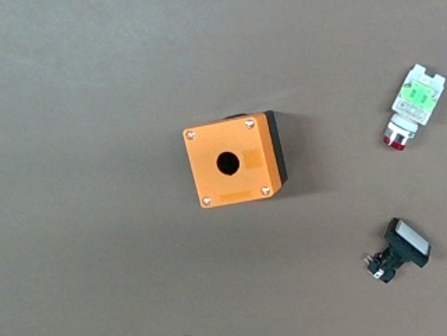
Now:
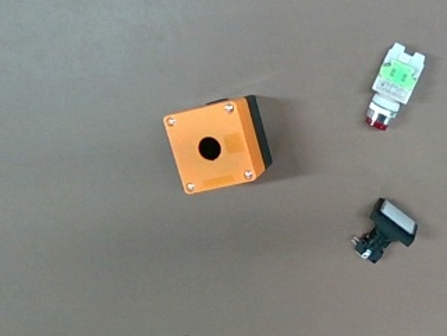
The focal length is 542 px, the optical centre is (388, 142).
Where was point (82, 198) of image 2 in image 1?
[95, 208]
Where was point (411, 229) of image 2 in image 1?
[425, 250]
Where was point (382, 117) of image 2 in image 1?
[400, 137]
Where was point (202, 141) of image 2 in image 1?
[221, 156]
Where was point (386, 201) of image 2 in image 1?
[400, 221]
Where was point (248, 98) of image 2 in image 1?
[267, 113]
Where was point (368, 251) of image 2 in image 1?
[380, 271]
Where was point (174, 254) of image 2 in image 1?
[185, 267]
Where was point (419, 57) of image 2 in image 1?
[440, 79]
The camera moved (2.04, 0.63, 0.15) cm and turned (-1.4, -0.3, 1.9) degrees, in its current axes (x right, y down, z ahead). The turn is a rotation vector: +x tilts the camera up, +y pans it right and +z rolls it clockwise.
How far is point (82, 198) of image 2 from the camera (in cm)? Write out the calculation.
Match in image 1: (95, 208)
Lens distortion: small
With the camera's turn undone = (95, 208) rotated by (1.4, 0.3, -1.9) degrees = (102, 204)
Disparity in x = 102 - 82 = 20 px
Pixels from centre = 102 - 388 = -286 px
Depth = (focal length · move right - pixels from centre · move ahead) / disparity = (542 · 2.04 - (-286) · 0.15) / 20 = (1105.68 - (-42.9)) / 20 = 1148.58 / 20 = 57.4 cm
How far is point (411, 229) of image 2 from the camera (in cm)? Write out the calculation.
Match in image 1: (425, 250)
Lens distortion: small
With the camera's turn undone = (425, 250) rotated by (1.4, 0.3, -1.9) degrees = (431, 235)
Disparity in x = 431 - 411 = 20 px
Pixels from centre = 431 - 388 = 43 px
Depth = (focal length · move right - pixels from centre · move ahead) / disparity = (542 · 2.04 - 43 · 0.15) / 20 = (1105.68 - 6.45) / 20 = 1099.23 / 20 = 55.0 cm
